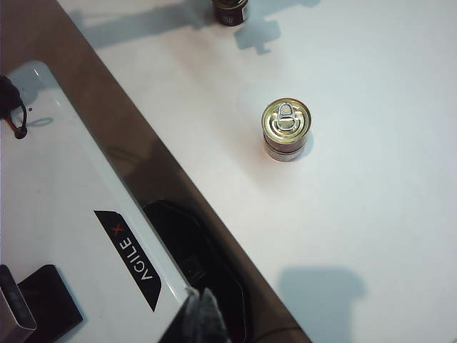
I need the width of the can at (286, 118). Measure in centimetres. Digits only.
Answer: 5.0
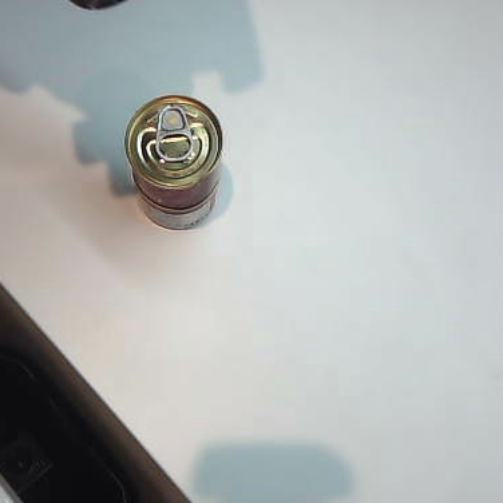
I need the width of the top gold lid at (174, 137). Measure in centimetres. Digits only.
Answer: 5.3
